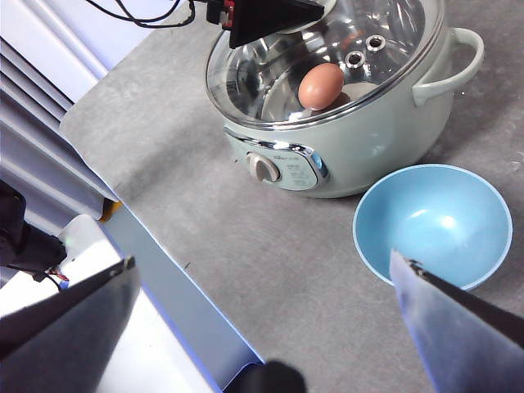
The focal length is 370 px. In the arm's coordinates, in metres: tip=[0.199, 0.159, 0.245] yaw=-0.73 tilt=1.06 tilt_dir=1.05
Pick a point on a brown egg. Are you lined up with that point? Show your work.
Brown egg: pixel (322, 85)
Where the gripper would land, going straight down: (362, 389)
Gap right in the picture ~ 0.011 m, after correcting for the viewing angle (in raw pixels, the point is left of the landing spot)
Gap up in the picture ~ 0.277 m
Picture right, in the arm's axes = (cos(yaw), sin(yaw)) = (cos(-0.73), sin(-0.73)) = (0.745, -0.667)
Picture up, in the arm's axes = (-sin(yaw), cos(yaw)) = (0.667, 0.745)
Move = gap right * picture right + gap up * picture up = 0.011 * (0.745, -0.667) + 0.277 * (0.667, 0.745) = (0.193, 0.199) m
Goal = tip + move = (0.199, 0.159) + (0.193, 0.199) = (0.392, 0.358) m
Distance to move = sqrt(0.193**2 + 0.199**2) = 0.277 m
Lined up (within 0.02 m)? 0.277 >= 0.02, so no
